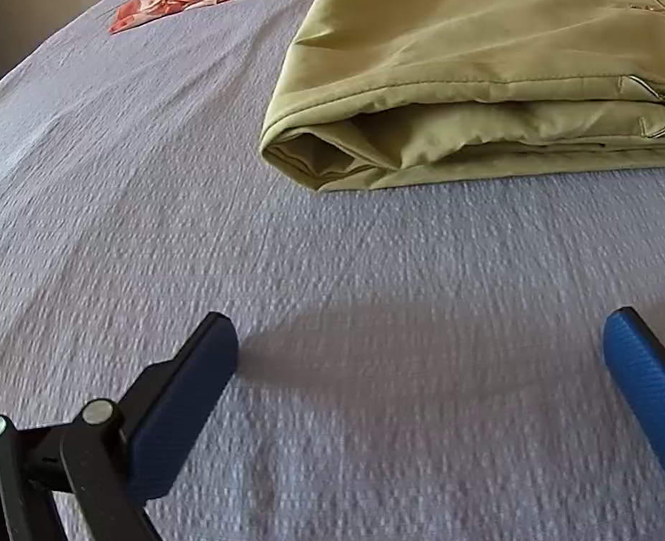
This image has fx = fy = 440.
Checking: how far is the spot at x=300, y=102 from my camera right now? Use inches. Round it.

approximately 6 in

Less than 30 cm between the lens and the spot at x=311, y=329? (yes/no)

yes

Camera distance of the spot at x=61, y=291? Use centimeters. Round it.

approximately 14 cm

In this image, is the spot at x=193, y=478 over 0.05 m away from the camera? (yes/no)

yes

